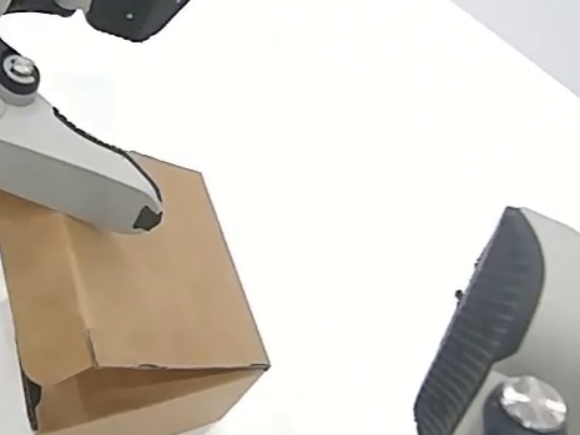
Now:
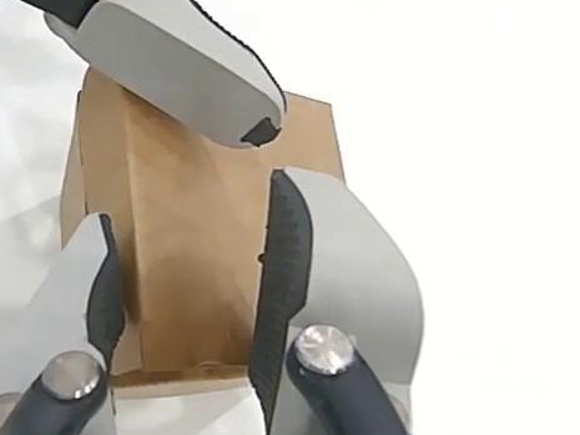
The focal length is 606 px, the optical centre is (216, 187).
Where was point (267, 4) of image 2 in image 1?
[186, 96]
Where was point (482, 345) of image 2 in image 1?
[427, 361]
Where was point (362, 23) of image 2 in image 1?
[274, 95]
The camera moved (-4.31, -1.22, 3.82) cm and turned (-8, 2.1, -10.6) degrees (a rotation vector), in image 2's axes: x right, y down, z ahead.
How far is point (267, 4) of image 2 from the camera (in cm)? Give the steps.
Same point in image 1: (186, 96)
Lens distortion: small
Corrected for the turn = (186, 96) rotated by (8, -2.1, 10.6) degrees = (188, 1)
Disparity in x = 188 - 267 = -79 px
Pixels from centre = 188 - 216 = -28 px
Depth = (focal length × move right - pixels from centre × move ahead) / disparity = (606 × (-4.31) - (-28) × 3.82) / (-79) = (-2611.86 - (-106.96)) / (-79) = -2504.9 / (-79) = 31.7 cm
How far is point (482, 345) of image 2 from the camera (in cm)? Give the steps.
Same point in image 1: (427, 361)
Lens distortion: small
Corrected for the turn = (427, 361) rotated by (8, -2.1, 10.6) degrees = (370, 303)
Disparity in x = 370 - 482 = -112 px
Pixels from centre = 370 - 216 = 154 px
Depth = (focal length × move right - pixels from centre × move ahead) / disparity = (606 × (-4.31) - 154 × 3.82) / (-112) = (-2611.86 - 588.28) / (-112) = -3200.14 / (-112) = 28.6 cm
